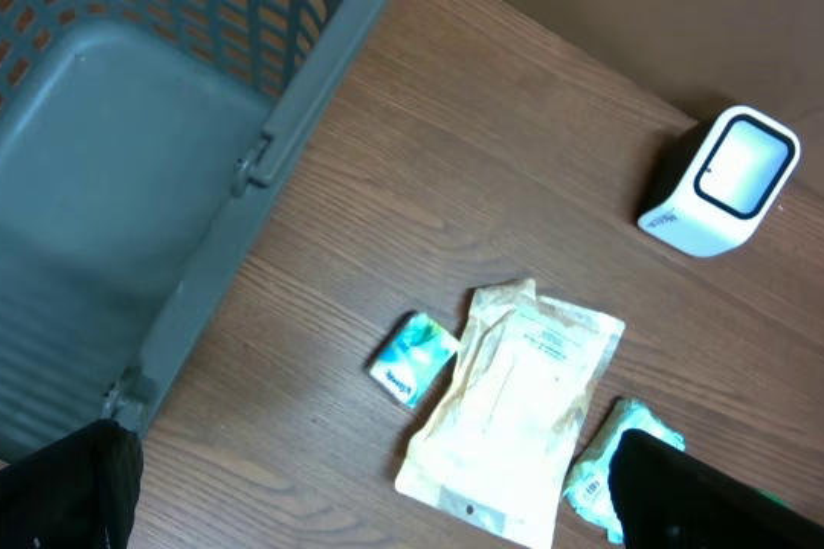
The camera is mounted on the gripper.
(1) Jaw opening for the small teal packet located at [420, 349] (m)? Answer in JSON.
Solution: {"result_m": 0.051}
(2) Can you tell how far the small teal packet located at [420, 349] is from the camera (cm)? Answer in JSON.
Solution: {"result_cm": 44.0}
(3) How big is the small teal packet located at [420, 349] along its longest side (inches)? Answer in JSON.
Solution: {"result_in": 2.9}
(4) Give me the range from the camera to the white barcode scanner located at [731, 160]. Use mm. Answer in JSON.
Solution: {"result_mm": 458}
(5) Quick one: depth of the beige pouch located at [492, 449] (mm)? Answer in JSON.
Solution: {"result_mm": 436}
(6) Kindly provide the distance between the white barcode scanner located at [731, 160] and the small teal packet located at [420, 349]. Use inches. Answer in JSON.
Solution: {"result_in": 13.4}
